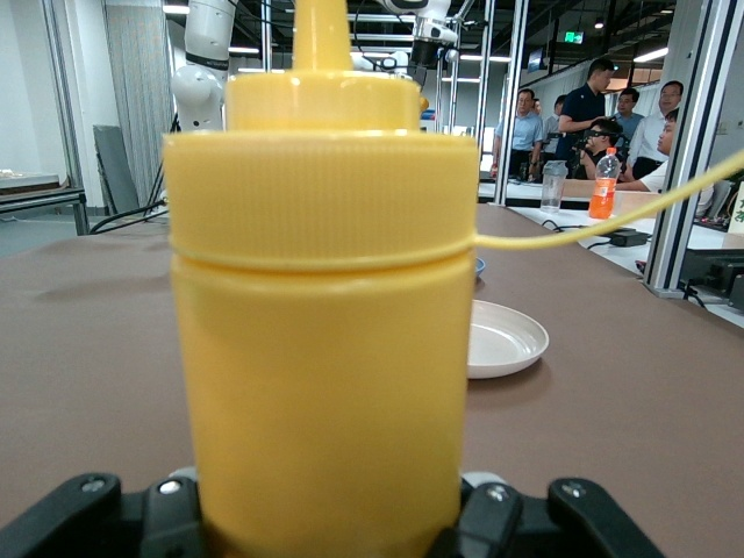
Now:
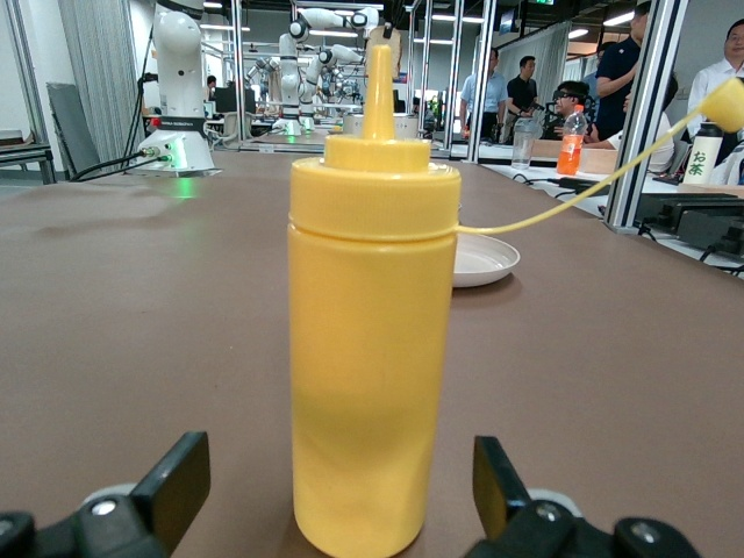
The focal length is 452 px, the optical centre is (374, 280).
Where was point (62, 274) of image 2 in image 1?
[46, 354]
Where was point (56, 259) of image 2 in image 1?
[46, 333]
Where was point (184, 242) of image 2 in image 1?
hidden
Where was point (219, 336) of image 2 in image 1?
hidden
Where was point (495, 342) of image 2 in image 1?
[518, 465]
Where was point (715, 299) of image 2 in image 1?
out of view
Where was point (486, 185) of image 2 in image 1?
[513, 233]
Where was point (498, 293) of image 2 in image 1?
[523, 386]
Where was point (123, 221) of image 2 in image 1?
[129, 282]
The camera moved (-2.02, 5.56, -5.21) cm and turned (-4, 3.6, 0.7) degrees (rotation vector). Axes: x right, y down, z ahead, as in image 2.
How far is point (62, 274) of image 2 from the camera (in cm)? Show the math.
In image 1: (46, 354)
Lens distortion: small
Without the rotation = (46, 354) rotated by (4, -3.6, -0.7) degrees = (5, 329)
Parallax in x = 5 − 62 = -57 px
Pixels from centre = 5 − 374 = -369 px
Depth = (focal length × move right − pixels from centre × move ahead) ÷ parallax = (452 × (-2.02) − (-369) × (-5.21)) ÷ (-57) = (-913.04 − 1922.49) ÷ (-57) = -2835.53 ÷ (-57) = 49.7 cm
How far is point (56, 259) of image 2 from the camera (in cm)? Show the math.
In image 1: (46, 333)
Lens distortion: small
Without the rotation = (46, 333) rotated by (4, -3.6, -0.7) degrees = (3, 307)
Parallax in x = 3 − 56 = -53 px
Pixels from centre = 3 − 374 = -371 px
Depth = (focal length × move right − pixels from centre × move ahead) ÷ parallax = (452 × (-2.02) − (-371) × (-5.21)) ÷ (-53) = (-913.04 − 1932.91) ÷ (-53) = -2845.95 ÷ (-53) = 53.7 cm
